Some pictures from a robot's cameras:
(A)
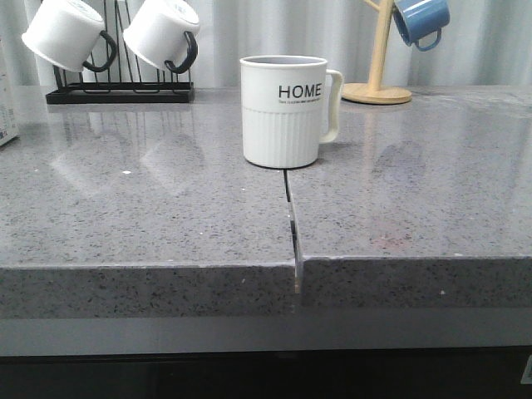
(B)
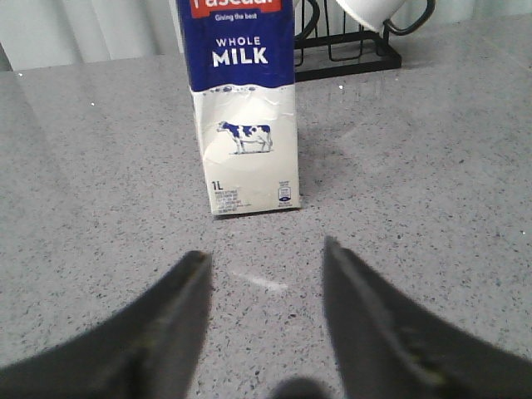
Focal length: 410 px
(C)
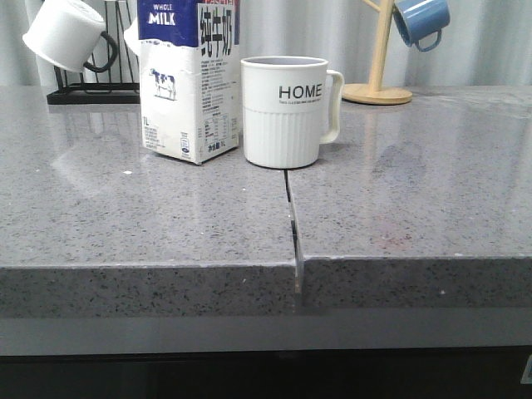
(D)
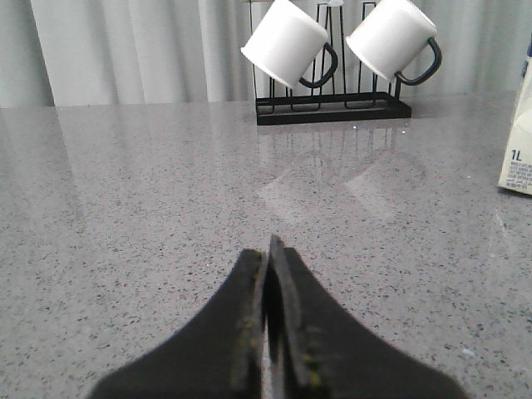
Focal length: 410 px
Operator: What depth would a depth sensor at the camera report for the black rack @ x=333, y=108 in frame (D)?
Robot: It's about 654 mm away.
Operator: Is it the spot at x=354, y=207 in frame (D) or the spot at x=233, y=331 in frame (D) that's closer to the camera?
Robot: the spot at x=233, y=331 in frame (D)
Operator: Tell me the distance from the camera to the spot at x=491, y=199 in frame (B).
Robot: Depth: 325 mm.
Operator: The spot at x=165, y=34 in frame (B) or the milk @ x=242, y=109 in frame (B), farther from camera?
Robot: The spot at x=165, y=34 in frame (B) lies farther out.
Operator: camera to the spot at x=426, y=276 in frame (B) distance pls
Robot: Depth: 271 mm.
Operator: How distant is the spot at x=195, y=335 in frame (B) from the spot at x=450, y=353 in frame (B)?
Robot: Estimated: 56 mm.
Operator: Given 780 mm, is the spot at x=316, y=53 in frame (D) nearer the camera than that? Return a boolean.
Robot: true
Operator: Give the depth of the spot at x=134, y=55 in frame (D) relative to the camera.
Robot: I'd say 751 mm.
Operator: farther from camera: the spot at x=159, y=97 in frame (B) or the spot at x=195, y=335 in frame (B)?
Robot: Looks like the spot at x=159, y=97 in frame (B).
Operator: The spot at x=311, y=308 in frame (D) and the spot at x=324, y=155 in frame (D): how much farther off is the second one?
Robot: Roughly 384 mm farther from the camera.
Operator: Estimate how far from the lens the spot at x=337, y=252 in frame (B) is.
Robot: It's about 112 mm away.
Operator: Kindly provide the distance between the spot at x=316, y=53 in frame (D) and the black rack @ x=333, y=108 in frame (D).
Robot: Somewhere around 129 mm.
